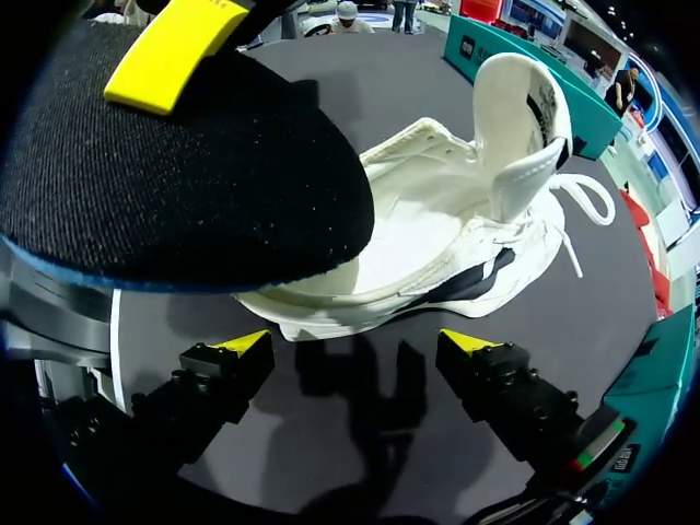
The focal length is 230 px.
does the surface at (506, 268) sit closer to the lens than the surface at (345, 216) does
no
Compare the depth of the surface at (282, 386) and the surface at (357, 51). Which is farther?
surface at (357, 51)
Let me know the depth of the surface at (322, 138). (in centimetres) A rough figure will do. Leave out the unit.
8
What's the z-distance of the surface at (463, 410) from the camera, in centimetres? A rough figure will do. Leave out the unit.
14
What's the camera depth reading for the surface at (394, 319), in centimetres? A rough figure will do. Leave out the unit.
18
